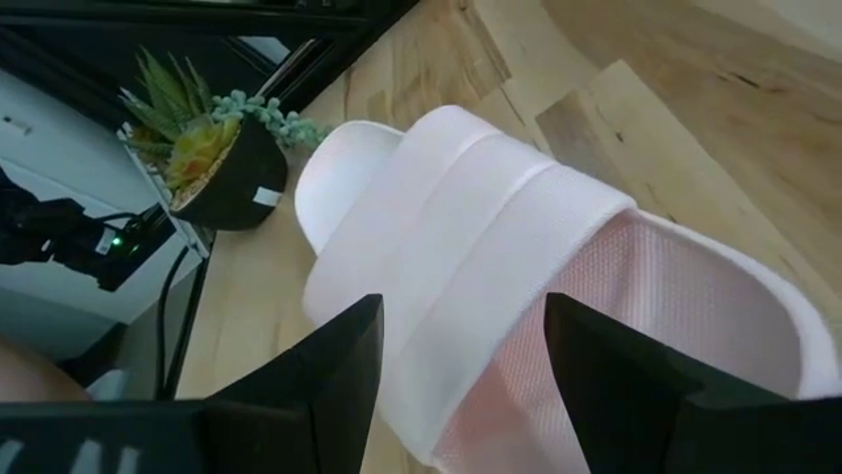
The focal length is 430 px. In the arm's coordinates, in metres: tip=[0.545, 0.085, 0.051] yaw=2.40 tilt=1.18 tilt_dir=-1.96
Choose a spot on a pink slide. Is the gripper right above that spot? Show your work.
Pink slide: pixel (526, 263)
Spot straight below the gripper: (474, 313)
Error right in the picture ≈ 0.017 m
Error up in the picture ≈ 0.007 m
Picture right, in the arm's axes = (cos(yaw), sin(yaw)) = (cos(2.40), sin(2.40)) = (-0.737, 0.675)
Picture up, in the arm's axes = (-sin(yaw), cos(yaw)) = (-0.675, -0.737)
Move = error right × picture right + error up × picture up = 0.017 × (-0.737, 0.675) + 0.007 × (-0.675, -0.737) = (-0.017, 0.006) m
Target = tip + move = (0.545, 0.085) + (-0.017, 0.006) = (0.528, 0.091) m
Length of the move = √((-0.017)² + 0.006²) = 0.018 m
Lined up (within 0.02 m)? 0.018 < 0.02, so yes
